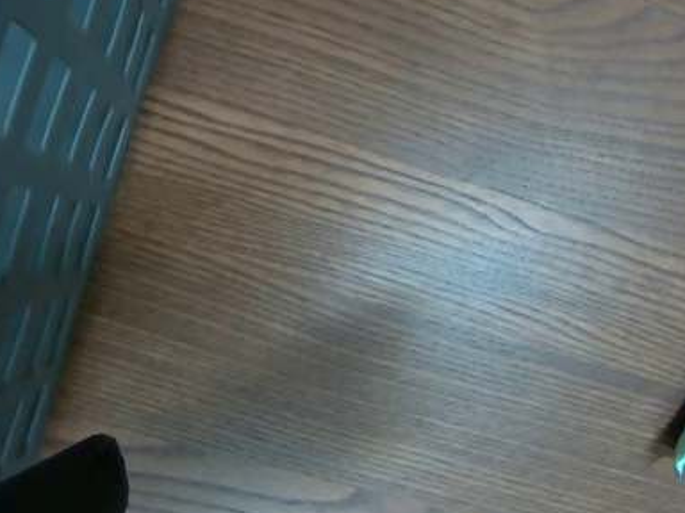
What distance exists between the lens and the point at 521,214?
0.29 metres

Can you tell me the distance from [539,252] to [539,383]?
0.07m

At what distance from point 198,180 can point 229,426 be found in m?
0.12

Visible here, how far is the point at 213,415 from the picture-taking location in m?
0.29

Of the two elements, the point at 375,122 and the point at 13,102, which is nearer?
the point at 13,102

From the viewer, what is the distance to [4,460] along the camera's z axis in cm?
22.4

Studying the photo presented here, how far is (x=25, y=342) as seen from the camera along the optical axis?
0.21 meters

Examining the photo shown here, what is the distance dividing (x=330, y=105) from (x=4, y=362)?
0.17 meters

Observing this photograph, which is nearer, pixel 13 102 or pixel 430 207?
pixel 13 102

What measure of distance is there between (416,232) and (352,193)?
0.04m

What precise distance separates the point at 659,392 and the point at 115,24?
0.968 ft

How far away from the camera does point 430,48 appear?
291mm

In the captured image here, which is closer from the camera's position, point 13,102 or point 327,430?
point 13,102

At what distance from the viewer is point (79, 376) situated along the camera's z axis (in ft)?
0.95

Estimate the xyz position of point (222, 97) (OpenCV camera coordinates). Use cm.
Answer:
(-5.7, -7.7, 29.2)

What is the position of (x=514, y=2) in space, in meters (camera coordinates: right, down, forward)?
(0.089, -0.131, 0.291)

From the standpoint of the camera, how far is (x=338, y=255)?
289 millimetres

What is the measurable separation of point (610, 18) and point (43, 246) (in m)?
0.28

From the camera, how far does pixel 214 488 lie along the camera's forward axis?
288 millimetres

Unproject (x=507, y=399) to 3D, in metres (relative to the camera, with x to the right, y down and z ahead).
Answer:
(0.084, 0.073, 0.287)

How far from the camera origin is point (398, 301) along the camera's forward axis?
28.8 centimetres
